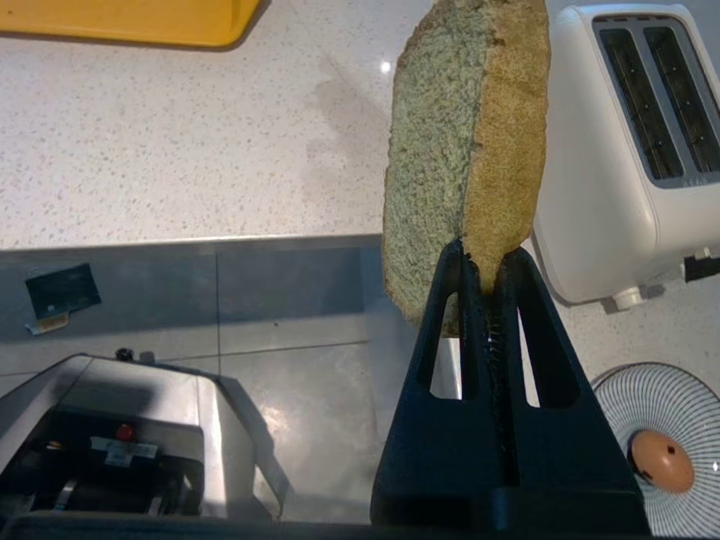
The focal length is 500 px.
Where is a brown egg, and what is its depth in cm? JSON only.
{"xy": [660, 461], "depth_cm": 42.7}
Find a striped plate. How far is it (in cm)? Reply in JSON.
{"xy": [702, 430], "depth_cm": 47.7}
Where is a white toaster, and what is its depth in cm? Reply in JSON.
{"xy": [656, 146], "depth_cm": 36.2}
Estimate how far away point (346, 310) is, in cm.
131.0
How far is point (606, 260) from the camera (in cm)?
39.3
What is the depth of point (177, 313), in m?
1.209
